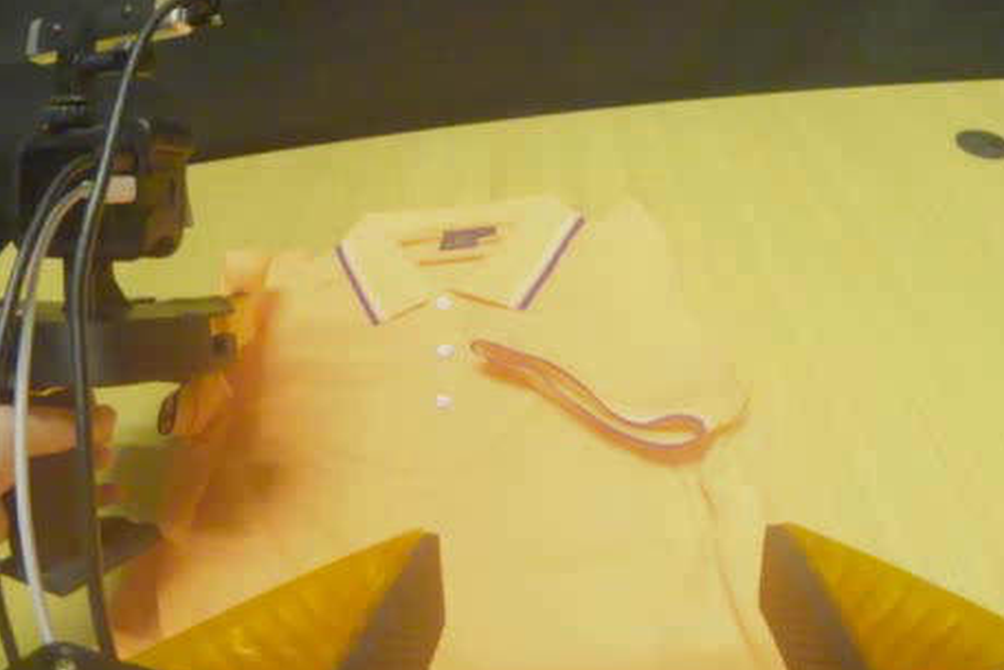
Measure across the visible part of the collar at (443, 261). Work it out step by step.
Actual span ≈ 15.3 cm
Edges: (345, 272), (566, 248)
Span in the image = √((566 - 345)² + (272 - 248)²) = 222 px
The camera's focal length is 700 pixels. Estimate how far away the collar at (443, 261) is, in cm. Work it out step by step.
Depth = focal length × actual span / span in the image = 700 × 15.3 / 222 = 48.2 cm
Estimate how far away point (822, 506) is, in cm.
29.8
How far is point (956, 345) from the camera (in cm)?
37.3
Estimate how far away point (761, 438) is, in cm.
33.3
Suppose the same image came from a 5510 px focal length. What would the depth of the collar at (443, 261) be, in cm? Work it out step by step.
Depth = focal length × actual span / span in the image = 5510 × 15.3 / 222 = 379.7 cm
